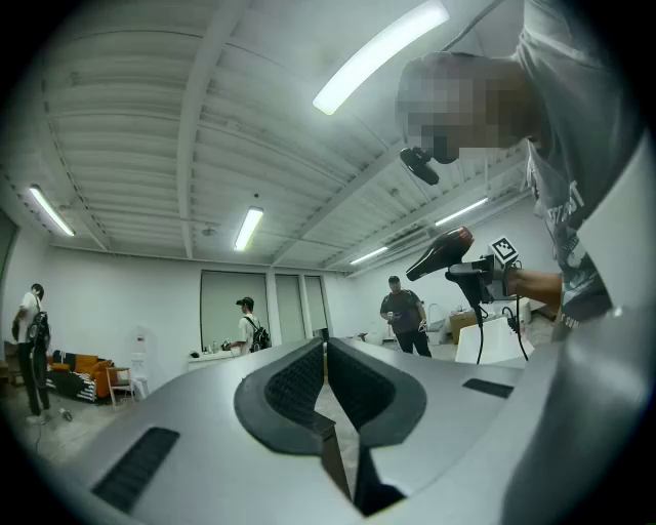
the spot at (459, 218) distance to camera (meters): 2.97
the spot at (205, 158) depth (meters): 1.27
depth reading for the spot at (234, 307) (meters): 2.89
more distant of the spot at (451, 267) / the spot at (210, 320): spot at (210, 320)
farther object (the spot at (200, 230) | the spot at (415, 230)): spot at (415, 230)
